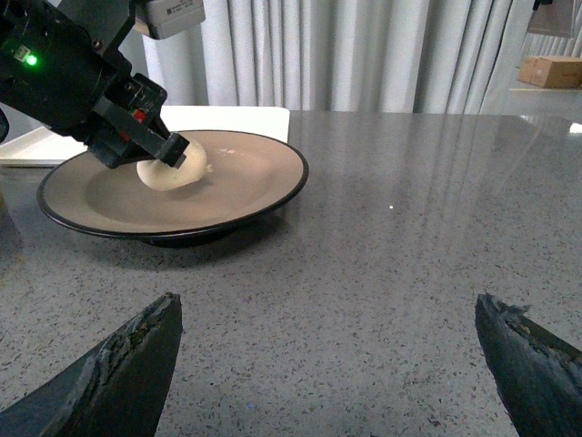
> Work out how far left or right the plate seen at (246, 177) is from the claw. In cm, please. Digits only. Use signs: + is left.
+5.3
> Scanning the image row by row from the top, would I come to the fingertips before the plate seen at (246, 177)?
no
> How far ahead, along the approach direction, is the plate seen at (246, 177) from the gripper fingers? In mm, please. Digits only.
260
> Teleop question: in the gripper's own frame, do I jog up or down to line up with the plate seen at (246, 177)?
down
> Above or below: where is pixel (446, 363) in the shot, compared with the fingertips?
below
